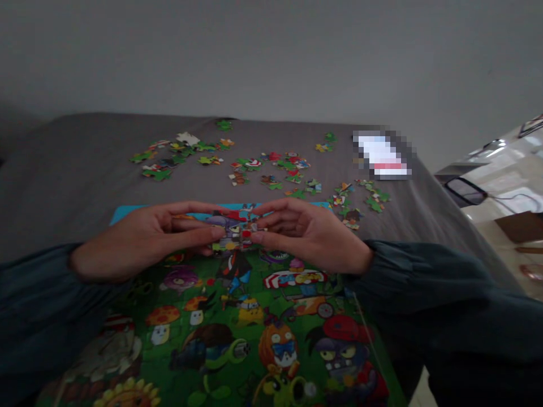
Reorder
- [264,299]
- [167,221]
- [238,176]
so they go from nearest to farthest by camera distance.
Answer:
[167,221]
[264,299]
[238,176]

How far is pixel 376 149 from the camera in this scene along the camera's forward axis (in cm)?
39.1

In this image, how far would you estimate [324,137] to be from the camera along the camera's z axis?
389mm

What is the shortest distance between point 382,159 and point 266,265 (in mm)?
359

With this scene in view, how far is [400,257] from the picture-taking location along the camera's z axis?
0.164 metres

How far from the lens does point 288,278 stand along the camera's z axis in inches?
8.56

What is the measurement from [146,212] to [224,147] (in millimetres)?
219

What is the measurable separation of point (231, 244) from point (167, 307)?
104 millimetres

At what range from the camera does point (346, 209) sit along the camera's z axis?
0.294 m

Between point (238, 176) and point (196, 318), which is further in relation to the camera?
point (238, 176)

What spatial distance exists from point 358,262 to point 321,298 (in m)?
0.093

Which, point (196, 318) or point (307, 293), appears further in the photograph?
point (307, 293)

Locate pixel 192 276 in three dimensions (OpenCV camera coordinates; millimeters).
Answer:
(-87, 109, 203)

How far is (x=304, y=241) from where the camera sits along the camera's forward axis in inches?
6.61

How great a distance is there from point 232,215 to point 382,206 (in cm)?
26.0

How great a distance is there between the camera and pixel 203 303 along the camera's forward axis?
18.9cm

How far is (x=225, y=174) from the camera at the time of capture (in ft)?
0.971

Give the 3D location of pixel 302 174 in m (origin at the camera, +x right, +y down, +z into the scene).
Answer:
(0.055, -0.069, 0.321)

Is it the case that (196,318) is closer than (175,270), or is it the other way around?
(196,318)

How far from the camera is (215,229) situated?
17.8cm

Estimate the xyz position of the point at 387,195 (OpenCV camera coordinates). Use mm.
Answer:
(209, -19, 322)

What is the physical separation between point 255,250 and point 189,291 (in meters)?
0.089

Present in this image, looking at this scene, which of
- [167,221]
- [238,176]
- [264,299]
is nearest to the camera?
[167,221]
